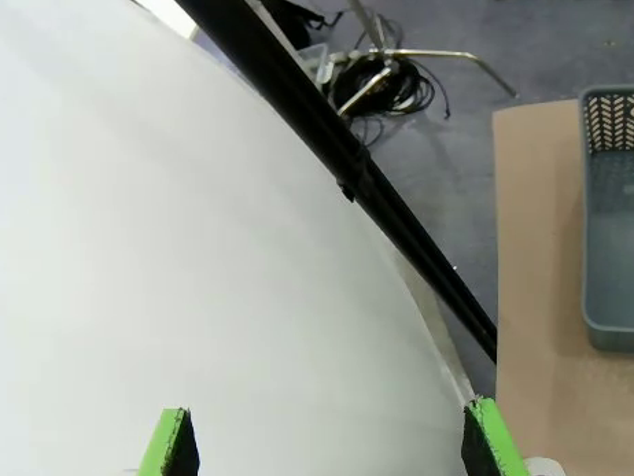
Note to self: check how much farther the point at (372, 276) is from the camera than the point at (10, 133).
Answer: 34.8 inches
Say which is nearer to the lens: the point at (557, 4) or the point at (63, 336).
Answer: the point at (63, 336)
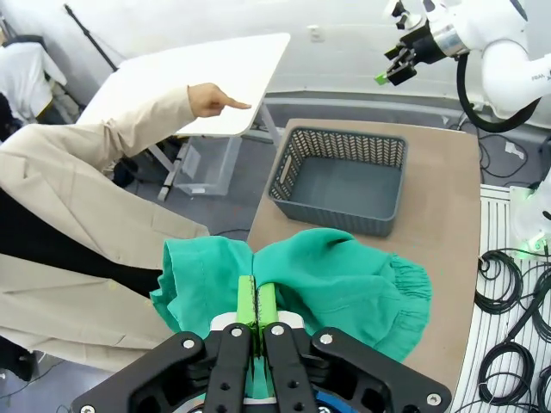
Say which is nearer to the lens: the point at (400, 92) or the point at (126, 182).
Answer: the point at (400, 92)
